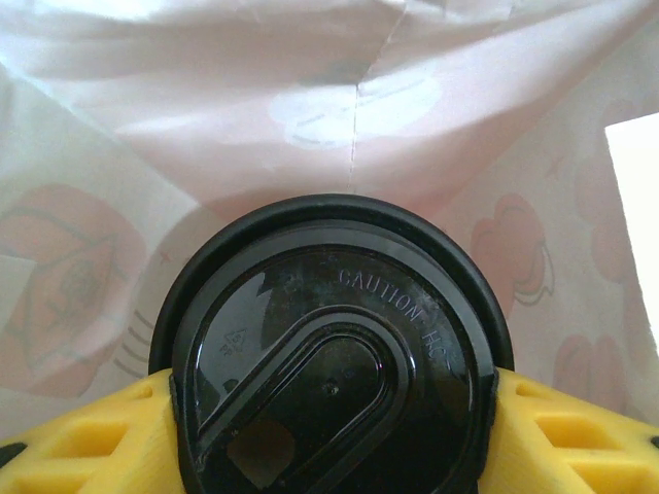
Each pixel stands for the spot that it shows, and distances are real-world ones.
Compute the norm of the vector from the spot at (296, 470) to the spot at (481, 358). 4.5 centimetres
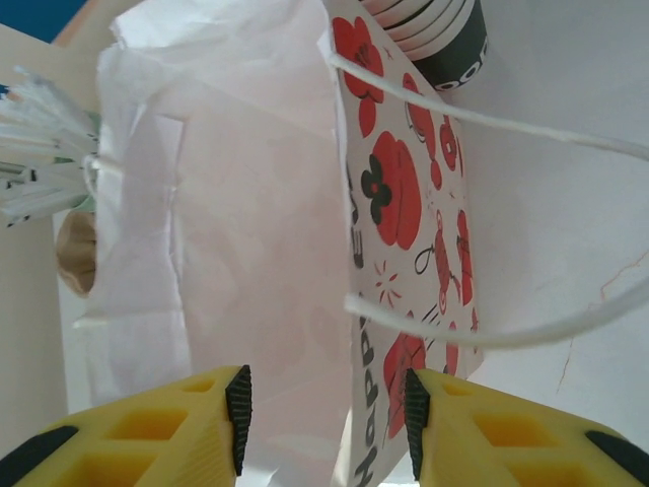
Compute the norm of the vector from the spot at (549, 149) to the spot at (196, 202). 27.3 centimetres
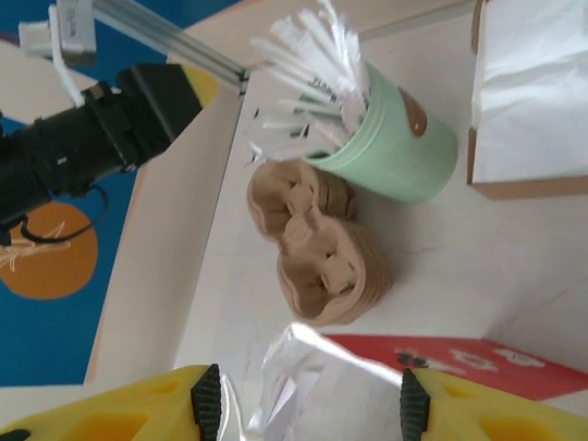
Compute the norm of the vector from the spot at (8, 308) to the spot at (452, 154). 68.6 centimetres
